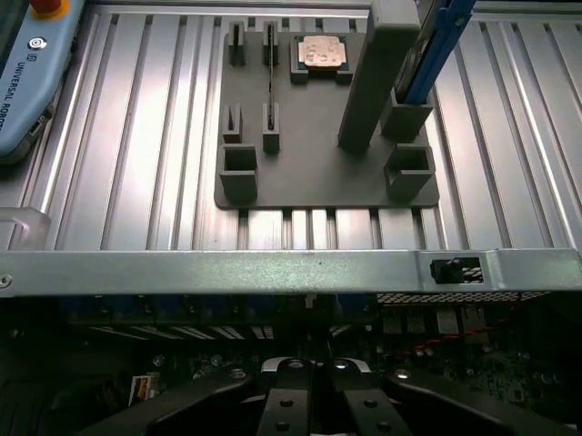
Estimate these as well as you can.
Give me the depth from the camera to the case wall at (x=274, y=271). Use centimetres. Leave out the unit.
13.3

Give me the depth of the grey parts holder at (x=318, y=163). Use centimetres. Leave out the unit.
34.8

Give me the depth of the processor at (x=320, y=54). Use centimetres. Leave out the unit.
37.9

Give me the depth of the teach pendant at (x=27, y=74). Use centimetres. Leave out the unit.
33.9

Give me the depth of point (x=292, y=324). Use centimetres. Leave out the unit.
18.0

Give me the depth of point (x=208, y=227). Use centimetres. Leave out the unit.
32.5

